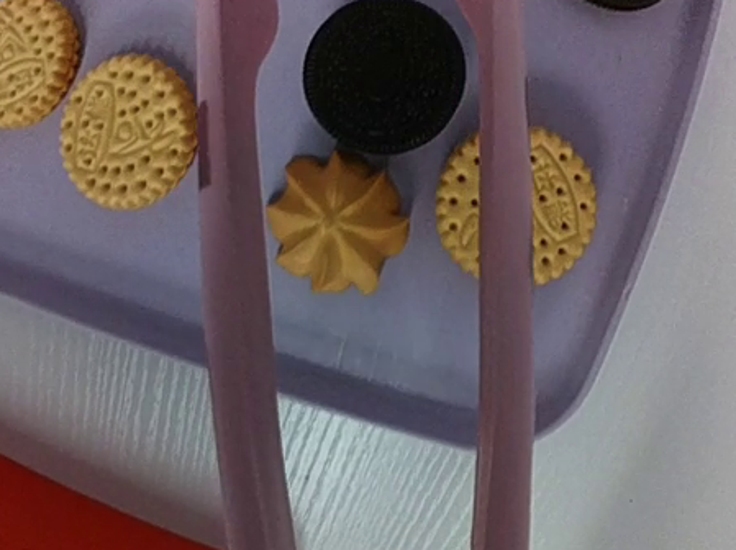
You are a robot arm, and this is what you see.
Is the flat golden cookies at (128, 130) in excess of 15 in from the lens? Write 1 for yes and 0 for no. 0
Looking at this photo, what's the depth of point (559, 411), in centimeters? 17.2 cm.
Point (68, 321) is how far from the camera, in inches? About 7.4 in.
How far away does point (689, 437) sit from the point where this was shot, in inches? Roughly 7.1 in from the viewpoint.
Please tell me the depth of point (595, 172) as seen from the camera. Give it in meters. Depth: 0.163 m.
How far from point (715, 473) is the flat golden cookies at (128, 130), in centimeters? Straight line: 24.4 cm.
